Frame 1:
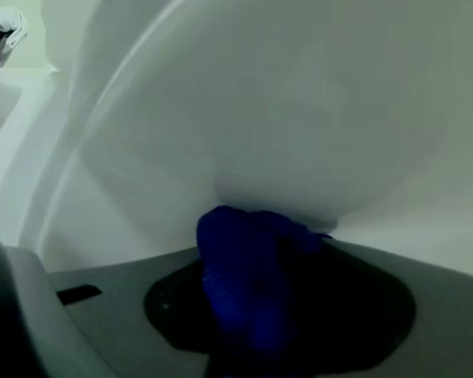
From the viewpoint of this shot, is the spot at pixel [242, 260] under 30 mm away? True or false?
false

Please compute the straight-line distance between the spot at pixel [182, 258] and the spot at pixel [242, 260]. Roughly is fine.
around 31 mm

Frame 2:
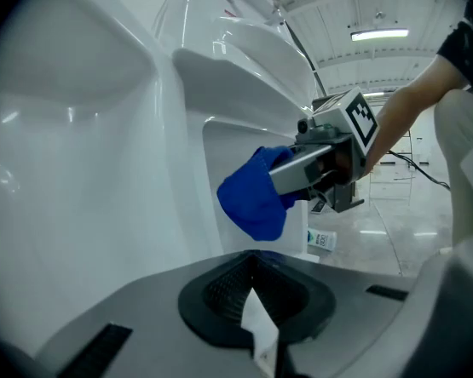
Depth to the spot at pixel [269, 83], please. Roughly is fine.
around 112 mm

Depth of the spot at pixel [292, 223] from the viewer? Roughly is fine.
around 302 mm

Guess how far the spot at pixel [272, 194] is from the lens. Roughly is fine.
around 111 mm

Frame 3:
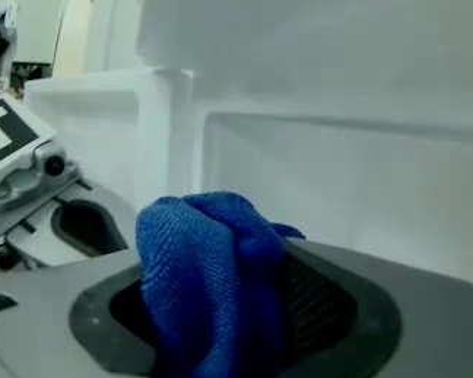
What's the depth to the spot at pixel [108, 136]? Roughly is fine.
around 216 mm

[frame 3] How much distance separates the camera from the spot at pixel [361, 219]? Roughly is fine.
around 208 mm

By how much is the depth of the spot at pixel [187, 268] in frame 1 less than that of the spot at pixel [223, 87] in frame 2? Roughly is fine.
25 mm

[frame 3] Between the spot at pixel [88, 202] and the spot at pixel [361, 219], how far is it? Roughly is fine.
around 251 mm

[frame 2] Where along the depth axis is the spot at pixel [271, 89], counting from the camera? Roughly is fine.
around 120 mm

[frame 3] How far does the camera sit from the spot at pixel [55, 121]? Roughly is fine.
around 258 mm

